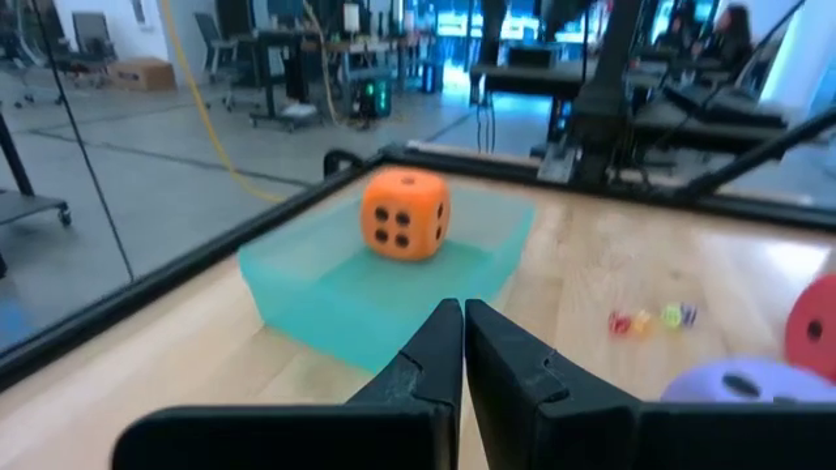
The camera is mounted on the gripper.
### Distance, please: fingertips to the orange die near (405, 218). I need it in centimetres. Round it. Just the number.
34

